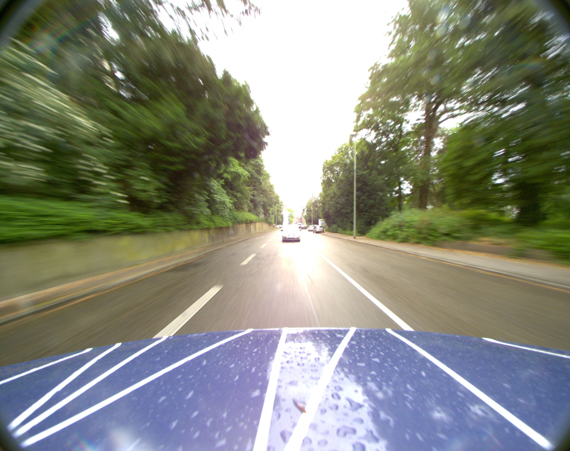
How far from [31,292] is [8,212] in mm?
1921

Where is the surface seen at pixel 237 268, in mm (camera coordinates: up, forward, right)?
(-1635, 8134, -1969)

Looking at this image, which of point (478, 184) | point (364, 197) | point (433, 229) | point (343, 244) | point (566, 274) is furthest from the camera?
point (364, 197)

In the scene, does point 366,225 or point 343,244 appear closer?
point 343,244

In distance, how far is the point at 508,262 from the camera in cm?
730

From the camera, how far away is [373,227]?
2207 centimetres

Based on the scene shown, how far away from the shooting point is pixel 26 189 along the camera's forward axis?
4.73 metres

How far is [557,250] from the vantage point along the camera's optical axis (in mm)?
6285

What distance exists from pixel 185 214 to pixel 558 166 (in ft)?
52.9

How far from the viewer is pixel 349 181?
21.6 meters

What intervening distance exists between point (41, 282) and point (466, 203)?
16555 millimetres

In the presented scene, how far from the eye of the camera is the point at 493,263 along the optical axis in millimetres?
7339

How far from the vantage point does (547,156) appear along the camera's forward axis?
640cm

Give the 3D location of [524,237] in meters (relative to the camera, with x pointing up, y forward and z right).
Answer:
(-0.36, 7.27, 8.66)

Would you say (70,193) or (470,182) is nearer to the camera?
(70,193)

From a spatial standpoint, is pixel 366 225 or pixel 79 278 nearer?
pixel 79 278

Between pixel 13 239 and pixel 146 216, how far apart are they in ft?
17.7

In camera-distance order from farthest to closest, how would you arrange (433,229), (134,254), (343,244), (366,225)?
1. (366,225)
2. (343,244)
3. (433,229)
4. (134,254)

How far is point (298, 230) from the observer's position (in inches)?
782

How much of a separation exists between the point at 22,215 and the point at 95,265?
2279mm

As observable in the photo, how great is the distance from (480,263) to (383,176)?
47.4 ft

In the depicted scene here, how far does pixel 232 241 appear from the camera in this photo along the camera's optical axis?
21.0 m

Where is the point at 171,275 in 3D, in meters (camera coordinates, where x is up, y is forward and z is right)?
(-1.74, 7.30, -4.19)
